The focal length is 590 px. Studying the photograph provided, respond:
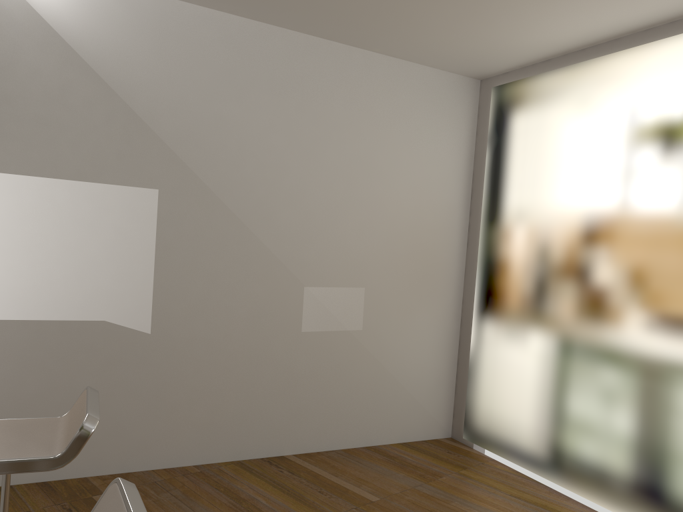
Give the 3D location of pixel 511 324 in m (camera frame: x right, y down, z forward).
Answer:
(1.17, 0.47, 4.05)

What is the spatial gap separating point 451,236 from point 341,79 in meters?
1.42

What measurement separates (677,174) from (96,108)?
3126mm

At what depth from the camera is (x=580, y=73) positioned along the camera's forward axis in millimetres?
3673

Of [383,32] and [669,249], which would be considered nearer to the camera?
[669,249]

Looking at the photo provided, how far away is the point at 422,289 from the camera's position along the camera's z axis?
436cm

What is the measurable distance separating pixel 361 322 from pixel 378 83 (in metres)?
1.66

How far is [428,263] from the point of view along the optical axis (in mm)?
4375

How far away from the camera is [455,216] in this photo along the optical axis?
447cm

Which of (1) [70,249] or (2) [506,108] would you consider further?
(2) [506,108]

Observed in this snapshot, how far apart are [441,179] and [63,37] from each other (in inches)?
103

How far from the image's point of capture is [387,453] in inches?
161

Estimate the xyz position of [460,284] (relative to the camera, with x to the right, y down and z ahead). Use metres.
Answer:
(0.91, 0.22, 4.53)

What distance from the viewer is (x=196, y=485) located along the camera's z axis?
333 cm

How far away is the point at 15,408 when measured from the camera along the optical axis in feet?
10.3

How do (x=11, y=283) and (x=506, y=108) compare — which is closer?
(x=11, y=283)

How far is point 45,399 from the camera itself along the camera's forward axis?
320 cm

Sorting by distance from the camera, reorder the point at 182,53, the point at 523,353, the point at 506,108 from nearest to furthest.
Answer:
the point at 182,53
the point at 523,353
the point at 506,108

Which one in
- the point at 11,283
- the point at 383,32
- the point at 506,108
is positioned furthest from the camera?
the point at 506,108

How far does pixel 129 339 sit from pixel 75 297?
38 centimetres

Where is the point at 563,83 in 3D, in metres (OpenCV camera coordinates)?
(1.42, -1.11, 3.79)

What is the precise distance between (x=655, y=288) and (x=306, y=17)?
2498 mm

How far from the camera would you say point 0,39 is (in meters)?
3.01
